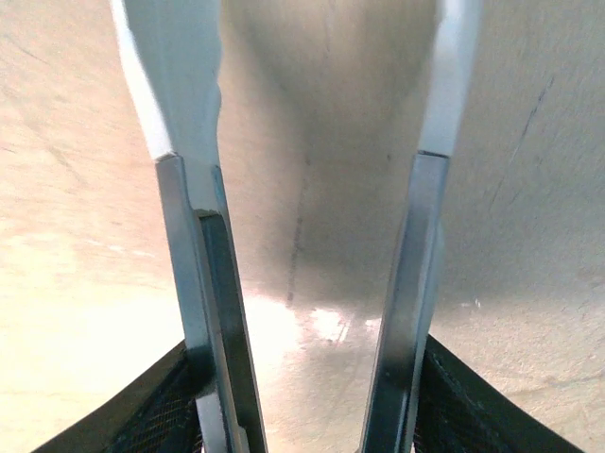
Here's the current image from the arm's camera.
Q: For this image, is point (467, 345) less than 23 centimeters away from the camera?
1) Yes 2) No
A: 1)
Q: What depth does the camera see point (217, 224) at?
1) 5.1 centimeters 2) 8.9 centimeters
A: 2)
Q: Depth estimate for point (273, 368), please.
1) 21.3 centimeters 2) 13.6 centimeters
A: 2)
